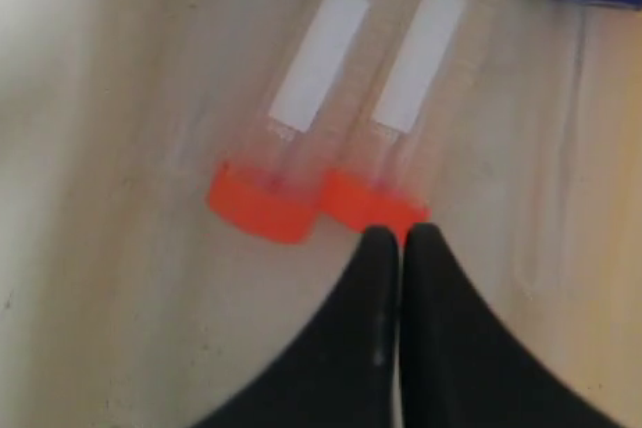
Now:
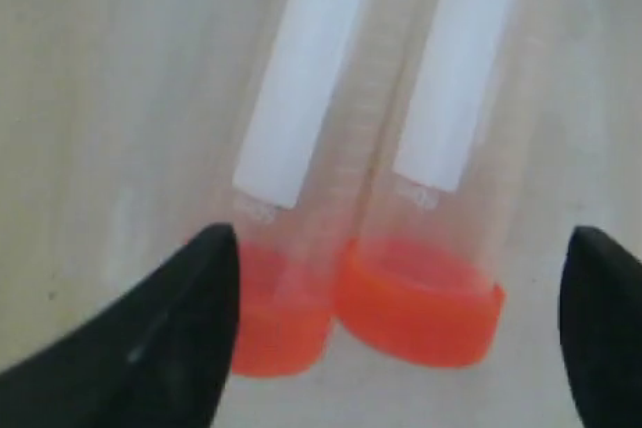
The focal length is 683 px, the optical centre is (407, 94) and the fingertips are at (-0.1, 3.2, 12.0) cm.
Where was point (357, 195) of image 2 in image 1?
[347, 131]
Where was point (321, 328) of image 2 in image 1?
[312, 215]
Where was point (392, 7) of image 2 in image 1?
[384, 18]
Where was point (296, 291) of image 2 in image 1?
[298, 188]
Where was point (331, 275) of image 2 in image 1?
[322, 181]
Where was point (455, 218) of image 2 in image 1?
[406, 151]
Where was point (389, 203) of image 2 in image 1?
[365, 138]
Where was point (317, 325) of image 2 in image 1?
[309, 212]
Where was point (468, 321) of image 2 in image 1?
[406, 219]
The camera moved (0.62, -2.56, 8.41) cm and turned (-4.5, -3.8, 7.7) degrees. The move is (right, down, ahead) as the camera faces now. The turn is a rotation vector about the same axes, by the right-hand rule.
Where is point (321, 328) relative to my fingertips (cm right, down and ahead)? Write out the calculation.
In image 1: (312, 215)
Lens distortion: small
With the camera's turn undone = (312, 215) rotated by (4.5, 3.8, -7.7) degrees = (372, 168)
Parallax in y = 168 - 328 = -160 px
Pixels from centre = 168 - 94 = 74 px
Depth = (focal length × move down - pixels from centre × move ahead) / parallax = (683 × (-2.56) - 74 × 8.41) / (-160) = (-1748.48 - 622.34) / (-160) = -2370.82 / (-160) = 14.8 cm
Right of the camera = (x - centre x) × depth / focal length = (321 - 407) × 14.8 / 683 = -1.9 cm
Down from the camera = (y - centre y) × depth / focal length = (328 - 94) × 14.8 / 683 = 5.1 cm
Offset = (right, down, depth) - fingertips = (-1.9, 5.1, 14.8) - (-0.1, 3.2, 12.0) = (-1.8, 1.9, 2.8) cm
Between the fingers? no
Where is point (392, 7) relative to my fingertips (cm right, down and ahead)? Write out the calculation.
In image 1: (384, 18)
Lens distortion: small
With the camera's turn undone = (384, 18) rotated by (4.5, 3.8, -7.7) degrees = (415, -36)
Parallax in y = -36 - 7 = -43 px
Pixels from centre = -36 - 94 = -130 px
Depth = (focal length × move down - pixels from centre × move ahead) / parallax = (683 × (-2.56) - (-130) × 8.41) / (-43) = (-1748.48 - (-1093.3)) / (-43) = -655.18 / (-43) = 15.2 cm
Right of the camera = (x - centre x) × depth / focal length = (392 - 407) × 15.2 / 683 = -0.3 cm
Down from the camera = (y - centre y) × depth / focal length = (7 - 94) × 15.2 / 683 = -1.9 cm
Offset = (right, down, depth) - fingertips = (-0.3, -1.9, 15.2) - (-0.1, 3.2, 12.0) = (-0.2, -5.1, 3.2) cm
Between the fingers? no
